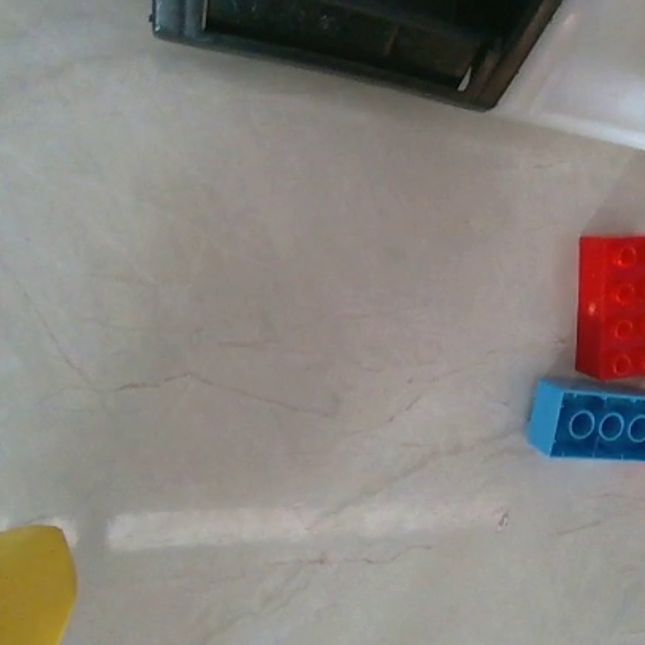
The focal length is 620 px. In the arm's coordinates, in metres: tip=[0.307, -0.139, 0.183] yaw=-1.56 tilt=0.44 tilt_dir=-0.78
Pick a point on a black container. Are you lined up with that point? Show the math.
Black container: at (444, 29)
Where the gripper would land: (246, 356)
Offset right in the picture ≈ 0.062 m
Offset up in the picture ≈ 0.114 m
Picture right, in the arm's axes = (cos(yaw), sin(yaw)) = (cos(-1.56), sin(-1.56)) = (0.011, -1.000)
Picture up, in the arm's axes = (-sin(yaw), cos(yaw)) = (1.000, 0.011)
Move = offset right × picture right + offset up × picture up = 0.062 × (0.011, -1.000) + 0.114 × (1.000, 0.011) = (0.115, -0.061) m
New position = tip + move = (0.307, -0.139) + (0.115, -0.061) = (0.422, -0.200) m
Distance to move = √(0.115² + (-0.061)²) = 0.130 m
Lined up (within 0.02 m)? 0.130 ≥ 0.02, so no
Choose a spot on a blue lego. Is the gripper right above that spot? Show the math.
Blue lego: at (582, 420)
Where the gripper would land: (246, 356)
Offset right in the picture ≈ 0.145 m
Offset up in the picture ≈ -0.037 m
Picture right, in the arm's axes = (cos(yaw), sin(yaw)) = (cos(-1.56), sin(-1.56)) = (0.011, -1.000)
Picture up, in the arm's axes = (-sin(yaw), cos(yaw)) = (1.000, 0.011)
Move = offset right × picture right + offset up × picture up = 0.145 × (0.011, -1.000) + (-0.037) × (1.000, 0.011) = (-0.035, -0.145) m
New position = tip + move = (0.307, -0.139) + (-0.035, -0.145) = (0.272, -0.284) m
Distance to move = √((-0.035)² + (-0.145)²) = 0.149 m
Lined up (within 0.02 m)? 0.149 ≥ 0.02, so no
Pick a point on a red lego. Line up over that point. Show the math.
Red lego: at (620, 293)
Where the gripper would land: (246, 356)
Offset right in the picture ≈ 0.157 m
Offset up in the picture ≈ 0.020 m
Picture right, in the arm's axes = (cos(yaw), sin(yaw)) = (cos(-1.56), sin(-1.56)) = (0.011, -1.000)
Picture up, in the arm's axes = (-sin(yaw), cos(yaw)) = (1.000, 0.011)
Move = offset right × picture right + offset up × picture up = 0.157 × (0.011, -1.000) + 0.020 × (1.000, 0.011) = (0.022, -0.157) m
New position = tip + move = (0.307, -0.139) + (0.022, -0.157) = (0.329, -0.296) m
Distance to move = √(0.022² + (-0.157)²) = 0.159 m
Lined up before moving (within 0.02 m)? 0.159 ≥ 0.02, so no
